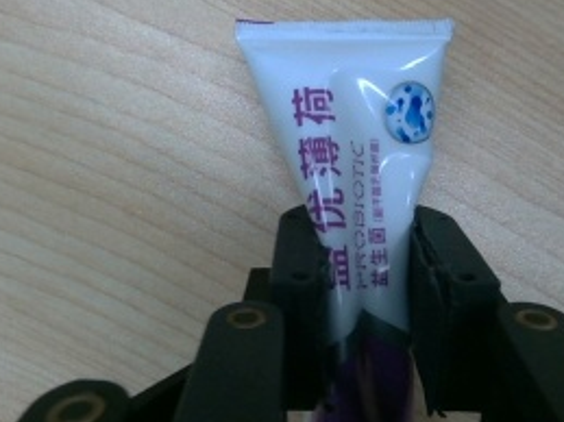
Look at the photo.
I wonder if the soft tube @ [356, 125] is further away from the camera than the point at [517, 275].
no
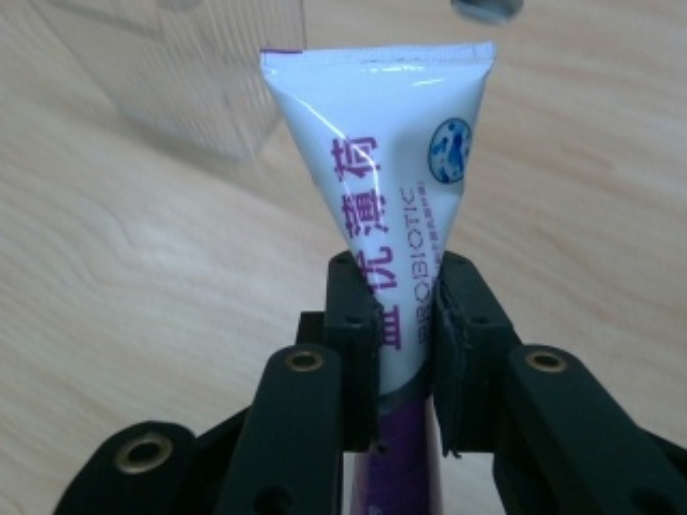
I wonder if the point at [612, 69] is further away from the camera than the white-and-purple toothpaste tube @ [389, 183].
yes
